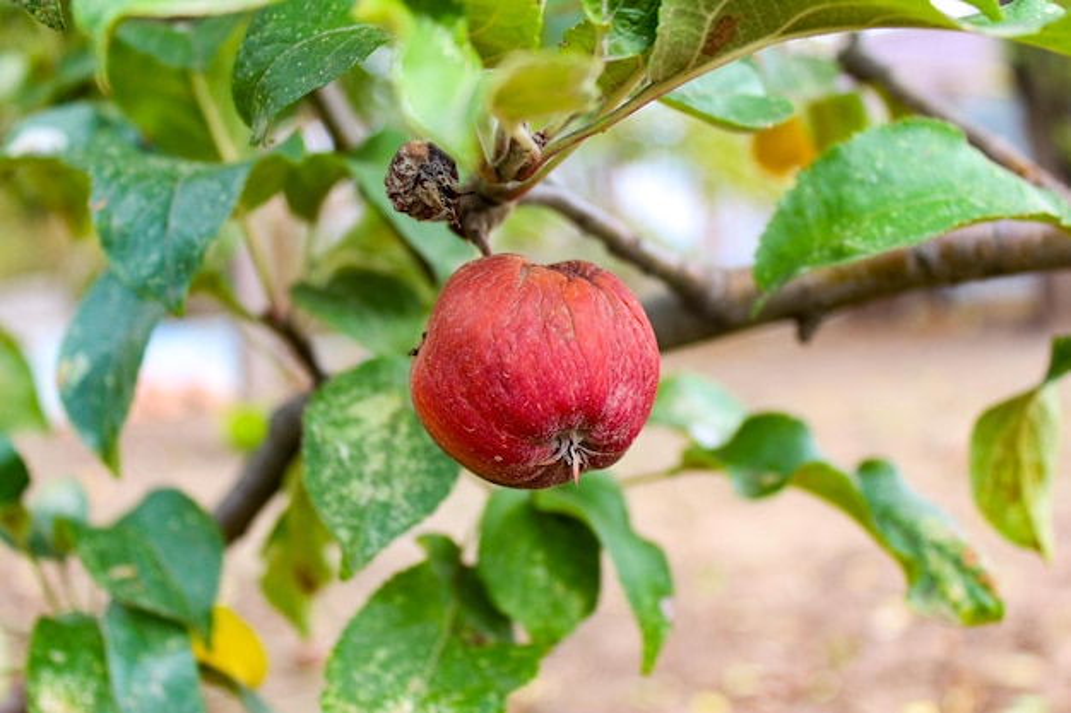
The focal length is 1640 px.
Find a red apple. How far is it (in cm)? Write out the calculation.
Position in the image: (534, 370)
Endpoints: (411, 380), (657, 359)
Apparent size = sqrt((657 - 411)**2 + (380 - 359)**2) = 247 px
Physical size ~ 5.3 cm
Depth = focal length * physical size / apparent size = 1640 * 5.3 / 247 = 35.2 cm
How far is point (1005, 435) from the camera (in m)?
0.50
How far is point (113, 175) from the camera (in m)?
0.43
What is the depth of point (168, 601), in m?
0.49
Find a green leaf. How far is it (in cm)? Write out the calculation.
Position in the image: (372, 460)
Endpoints: (365, 363), (370, 559)
Apparent size = sqrt((370 - 365)**2 + (559 - 363)**2) = 196 px
Physical size ~ 5.1 cm
Depth = focal length * physical size / apparent size = 1640 * 5.1 / 196 = 42.7 cm
